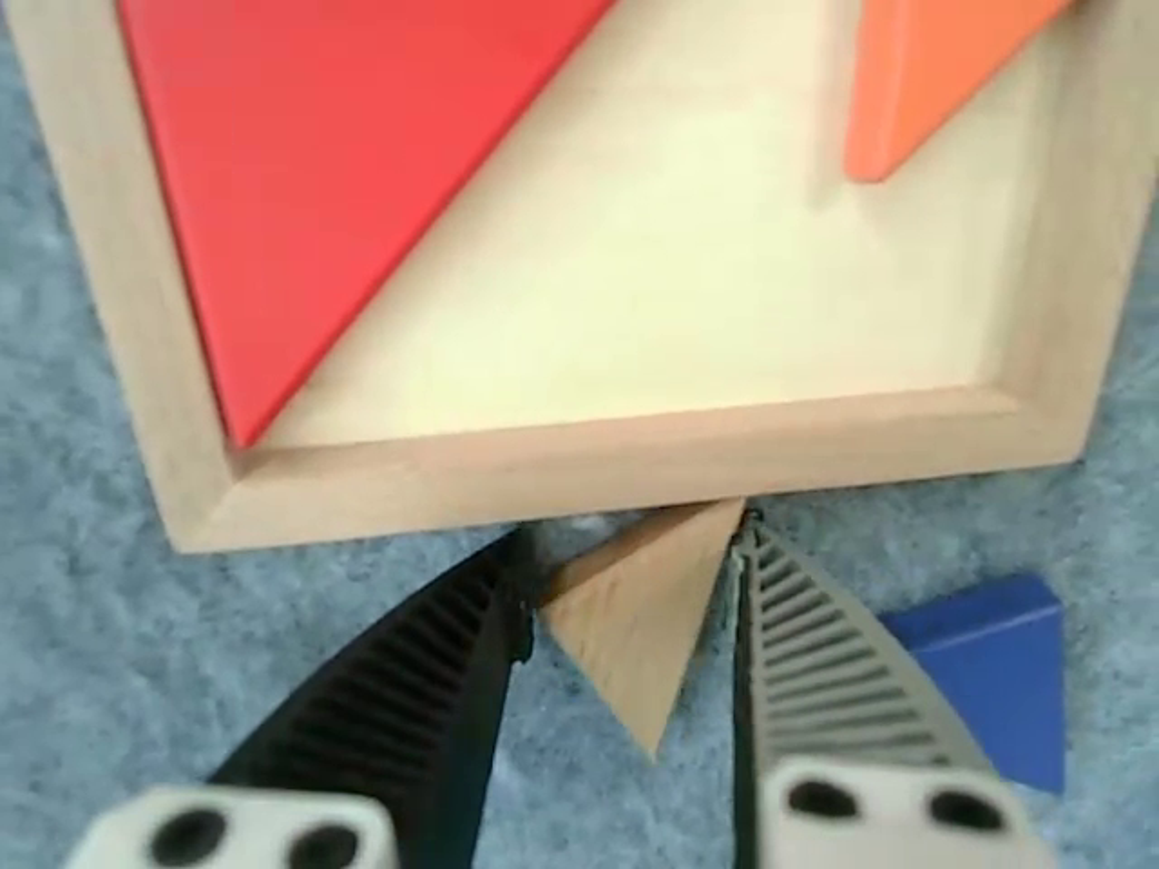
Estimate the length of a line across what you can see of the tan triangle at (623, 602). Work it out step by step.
Actual size: about 2.3 cm
Edge pixels: (552, 578), (699, 629)
Size in the image = sqrt((699 - 552)^2 + (629 - 578)^2) = 156 px
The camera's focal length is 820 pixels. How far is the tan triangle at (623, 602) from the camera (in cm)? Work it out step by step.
Depth = focal length * actual size / size in the image = 820 * 2.3 / 156 = 12.1 cm
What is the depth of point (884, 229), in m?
0.10
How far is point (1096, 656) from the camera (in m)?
0.14
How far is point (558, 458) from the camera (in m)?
0.10
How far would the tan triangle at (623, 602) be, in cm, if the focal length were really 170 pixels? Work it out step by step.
Depth = focal length * actual size / size in the image = 170 * 2.3 / 156 = 2.5 cm
